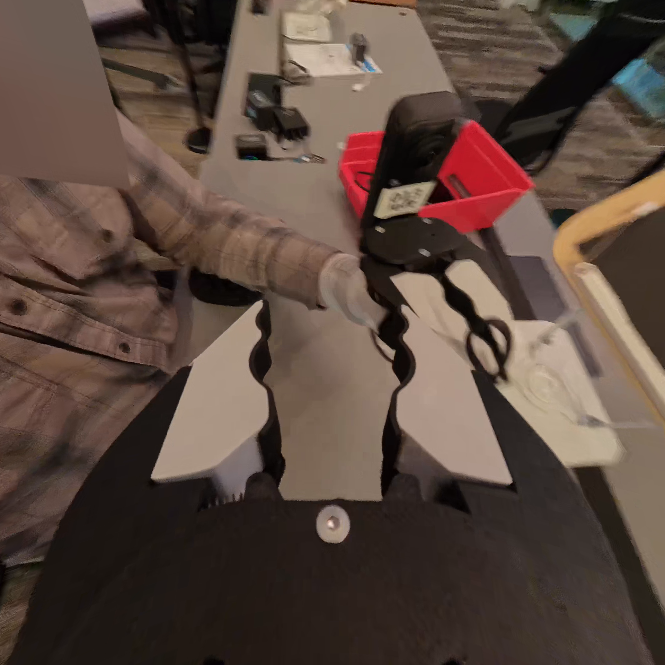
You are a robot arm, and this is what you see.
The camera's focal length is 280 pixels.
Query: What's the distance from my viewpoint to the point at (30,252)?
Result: 0.221 metres
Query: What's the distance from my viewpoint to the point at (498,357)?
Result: 0.153 metres
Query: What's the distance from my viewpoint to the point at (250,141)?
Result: 0.640 metres
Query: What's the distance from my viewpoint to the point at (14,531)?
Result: 0.244 metres
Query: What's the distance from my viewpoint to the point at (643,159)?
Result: 2.173 metres
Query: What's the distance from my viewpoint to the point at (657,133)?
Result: 2.376 metres
